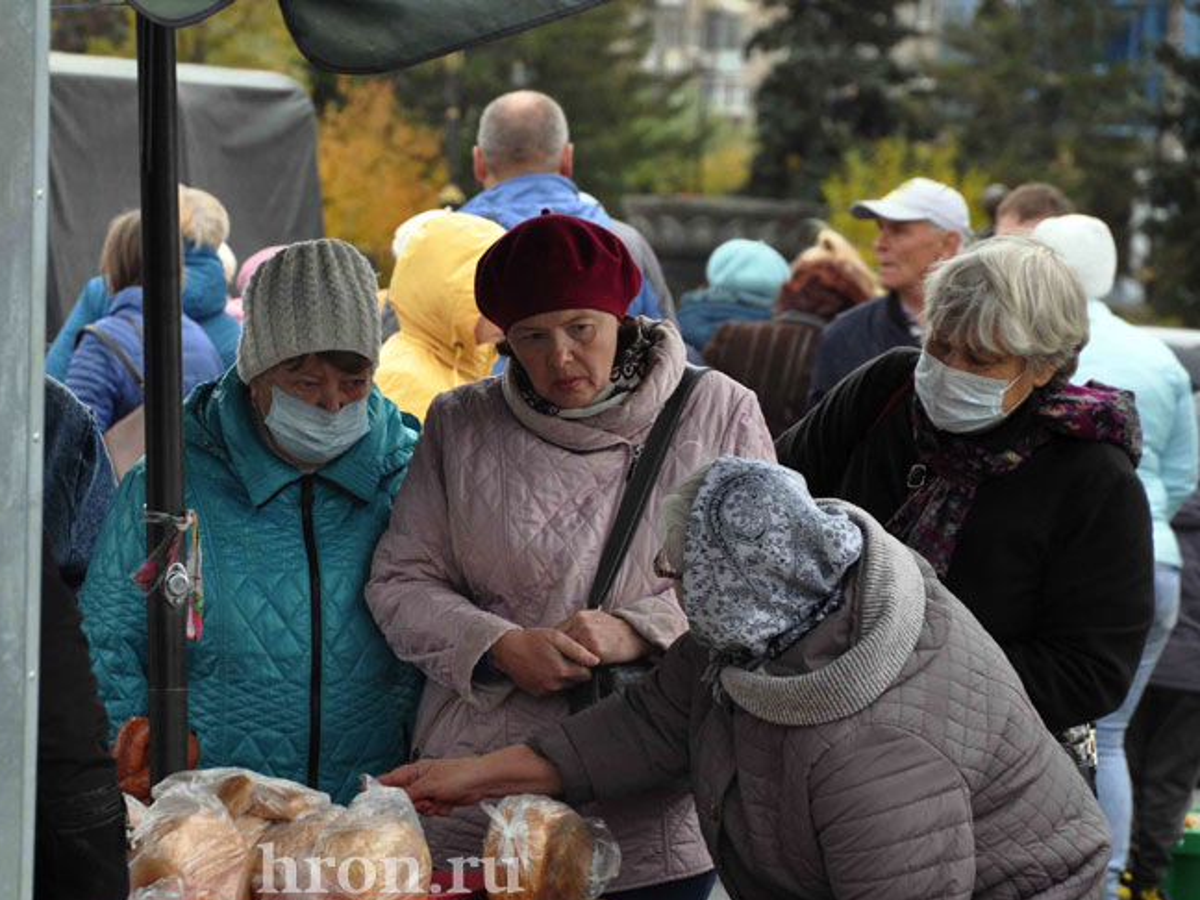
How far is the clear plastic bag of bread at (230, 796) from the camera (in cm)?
667.6
